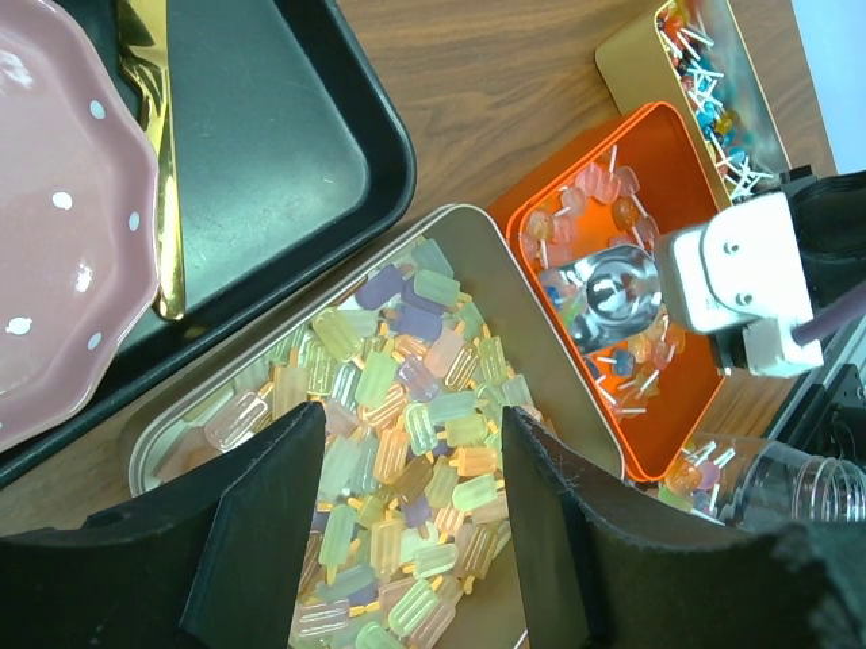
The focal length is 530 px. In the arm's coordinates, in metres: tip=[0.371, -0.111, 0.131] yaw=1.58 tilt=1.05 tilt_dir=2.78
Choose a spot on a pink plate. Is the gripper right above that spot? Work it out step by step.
Pink plate: at (76, 158)
Spot straight below the gripper: (292, 402)
Gap right in the image ≈ -0.088 m
Gap up in the image ≈ 0.093 m
Image right, in the arm's axes = (cos(yaw), sin(yaw)) = (cos(1.58), sin(1.58)) = (-0.009, 1.000)
Image up, in the arm's axes = (-sin(yaw), cos(yaw)) = (-1.000, -0.009)
Move = gap right × image right + gap up × image up = -0.088 × (-0.009, 1.000) + 0.093 × (-1.000, -0.009) = (-0.092, -0.089) m
New position = tip + move = (0.371, -0.111) + (-0.092, -0.089) = (0.279, -0.200) m
Distance to move = √((-0.092)² + (-0.089)²) = 0.128 m
Lined up (within 0.02 m)? 0.128 ≥ 0.02, so no
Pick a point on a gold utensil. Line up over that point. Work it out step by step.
Gold utensil: at (152, 57)
Spot straight below the gripper: (292, 402)
Gap right in the image ≈ -0.065 m
Gap up in the image ≈ 0.145 m
Image right, in the arm's axes = (cos(yaw), sin(yaw)) = (cos(1.58), sin(1.58)) = (-0.009, 1.000)
Image up, in the arm's axes = (-sin(yaw), cos(yaw)) = (-1.000, -0.009)
Move = gap right × image right + gap up × image up = -0.065 × (-0.009, 1.000) + 0.145 × (-1.000, -0.009) = (-0.144, -0.066) m
New position = tip + move = (0.371, -0.111) + (-0.144, -0.066) = (0.227, -0.177) m
Distance to move = √((-0.144)² + (-0.066)²) = 0.158 m
Lined up already (within 0.02 m)? 0.158 ≥ 0.02, so no
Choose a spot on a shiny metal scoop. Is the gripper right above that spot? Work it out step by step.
Shiny metal scoop: at (605, 296)
Spot straight below the gripper: (292, 402)
Gap right in the image ≈ 0.179 m
Gap up in the image ≈ 0.060 m
Image right, in the arm's axes = (cos(yaw), sin(yaw)) = (cos(1.58), sin(1.58)) = (-0.009, 1.000)
Image up, in the arm's axes = (-sin(yaw), cos(yaw)) = (-1.000, -0.009)
Move = gap right × image right + gap up × image up = 0.179 × (-0.009, 1.000) + 0.060 × (-1.000, -0.009) = (-0.062, 0.178) m
New position = tip + move = (0.371, -0.111) + (-0.062, 0.178) = (0.309, 0.067) m
Distance to move = √((-0.062)² + 0.178²) = 0.188 m
Lined up (within 0.02 m)? 0.188 ≥ 0.02, so no
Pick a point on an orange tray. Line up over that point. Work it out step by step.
Orange tray: at (651, 135)
Spot straight below the gripper: (292, 402)
Gap right in the image ≈ 0.237 m
Gap up in the image ≈ 0.180 m
Image right, in the arm's axes = (cos(yaw), sin(yaw)) = (cos(1.58), sin(1.58)) = (-0.009, 1.000)
Image up, in the arm's axes = (-sin(yaw), cos(yaw)) = (-1.000, -0.009)
Move = gap right × image right + gap up × image up = 0.237 × (-0.009, 1.000) + 0.180 × (-1.000, -0.009) = (-0.182, 0.235) m
New position = tip + move = (0.371, -0.111) + (-0.182, 0.235) = (0.189, 0.124) m
Distance to move = √((-0.182)² + 0.235²) = 0.297 m
Lined up already (within 0.02 m)? 0.297 ≥ 0.02, so no
